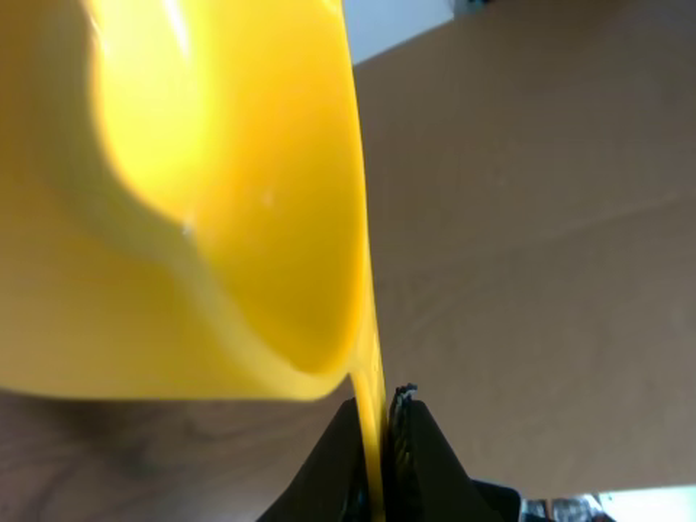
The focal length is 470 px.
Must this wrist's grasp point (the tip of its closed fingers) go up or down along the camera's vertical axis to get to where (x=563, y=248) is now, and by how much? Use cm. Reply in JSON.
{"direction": "up", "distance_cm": 5.3}

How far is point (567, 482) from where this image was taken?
70.8 centimetres

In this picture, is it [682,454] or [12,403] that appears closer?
[12,403]

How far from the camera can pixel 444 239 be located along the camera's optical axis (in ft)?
2.62

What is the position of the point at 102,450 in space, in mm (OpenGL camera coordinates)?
(-218, -169, -436)

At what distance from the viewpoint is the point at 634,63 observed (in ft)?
2.13

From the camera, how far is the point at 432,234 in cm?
80.8

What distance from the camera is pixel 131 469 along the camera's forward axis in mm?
455

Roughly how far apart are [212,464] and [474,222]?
1.708 ft

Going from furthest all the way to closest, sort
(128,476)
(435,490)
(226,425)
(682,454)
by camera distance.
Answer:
1. (682,454)
2. (226,425)
3. (128,476)
4. (435,490)

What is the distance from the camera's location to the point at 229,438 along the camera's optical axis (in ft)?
1.90

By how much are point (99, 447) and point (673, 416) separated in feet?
2.35

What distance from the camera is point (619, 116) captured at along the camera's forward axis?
66.0cm

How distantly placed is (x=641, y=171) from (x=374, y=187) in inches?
17.05

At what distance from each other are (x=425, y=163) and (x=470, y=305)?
25.7 centimetres

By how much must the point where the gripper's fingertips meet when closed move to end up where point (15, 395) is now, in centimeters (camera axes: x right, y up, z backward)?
(-26.4, -7.0, -29.0)

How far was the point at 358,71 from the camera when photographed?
0.88 metres

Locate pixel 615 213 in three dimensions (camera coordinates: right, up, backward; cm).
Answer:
(39.7, 7.0, -66.6)

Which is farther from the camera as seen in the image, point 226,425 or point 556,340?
point 556,340

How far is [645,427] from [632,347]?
11.8 cm

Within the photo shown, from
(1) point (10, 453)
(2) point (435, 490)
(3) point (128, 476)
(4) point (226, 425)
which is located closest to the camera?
(2) point (435, 490)

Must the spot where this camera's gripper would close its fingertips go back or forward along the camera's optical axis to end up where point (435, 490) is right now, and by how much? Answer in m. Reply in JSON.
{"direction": "back", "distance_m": 0.036}

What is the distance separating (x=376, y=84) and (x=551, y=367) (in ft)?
1.89

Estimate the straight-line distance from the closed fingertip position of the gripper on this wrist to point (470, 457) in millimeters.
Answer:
779

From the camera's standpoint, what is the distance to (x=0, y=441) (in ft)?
1.21

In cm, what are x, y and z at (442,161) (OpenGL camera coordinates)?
(16.4, 17.0, -79.7)

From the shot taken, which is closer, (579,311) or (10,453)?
(10,453)
